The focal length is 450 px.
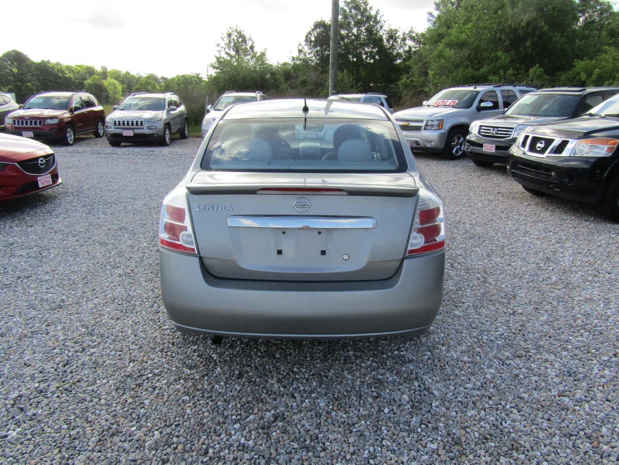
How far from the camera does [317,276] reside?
8.01ft

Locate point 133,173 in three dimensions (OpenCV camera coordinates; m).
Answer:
(-3.78, -1.27, 9.70)

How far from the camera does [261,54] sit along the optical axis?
112 ft

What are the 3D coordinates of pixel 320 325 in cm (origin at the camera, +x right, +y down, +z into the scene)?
(6, 50, 241)

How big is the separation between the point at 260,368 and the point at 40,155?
555cm

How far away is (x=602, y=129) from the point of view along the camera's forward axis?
607 cm

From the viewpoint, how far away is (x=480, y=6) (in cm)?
2694

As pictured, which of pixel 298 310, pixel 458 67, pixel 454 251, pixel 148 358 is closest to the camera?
pixel 298 310

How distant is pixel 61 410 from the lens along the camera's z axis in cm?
243

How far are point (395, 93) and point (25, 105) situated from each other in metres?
27.0

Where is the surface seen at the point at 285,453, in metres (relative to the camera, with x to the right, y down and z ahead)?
(-0.12, 1.06, 2.15)

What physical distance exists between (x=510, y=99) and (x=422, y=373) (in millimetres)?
12061

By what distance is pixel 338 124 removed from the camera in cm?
319

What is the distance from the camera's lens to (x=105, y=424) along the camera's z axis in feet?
7.64

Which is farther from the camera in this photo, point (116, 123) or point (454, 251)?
point (116, 123)

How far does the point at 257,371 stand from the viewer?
9.20 feet

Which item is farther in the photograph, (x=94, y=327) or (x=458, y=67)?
(x=458, y=67)

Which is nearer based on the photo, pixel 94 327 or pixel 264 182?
pixel 264 182

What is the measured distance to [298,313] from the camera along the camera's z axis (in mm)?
2383

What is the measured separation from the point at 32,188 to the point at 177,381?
16.7 feet

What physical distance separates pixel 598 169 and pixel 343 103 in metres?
4.04

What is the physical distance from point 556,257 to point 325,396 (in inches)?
136

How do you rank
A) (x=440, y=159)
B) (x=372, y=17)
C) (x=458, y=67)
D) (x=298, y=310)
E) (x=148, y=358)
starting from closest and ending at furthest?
1. (x=298, y=310)
2. (x=148, y=358)
3. (x=440, y=159)
4. (x=458, y=67)
5. (x=372, y=17)
